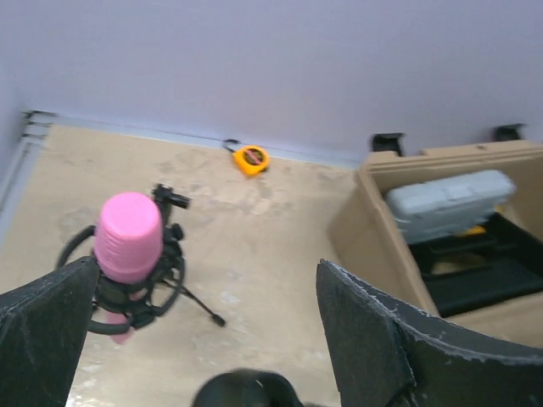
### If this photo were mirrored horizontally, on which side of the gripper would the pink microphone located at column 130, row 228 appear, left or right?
right

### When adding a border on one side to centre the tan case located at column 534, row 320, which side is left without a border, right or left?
left

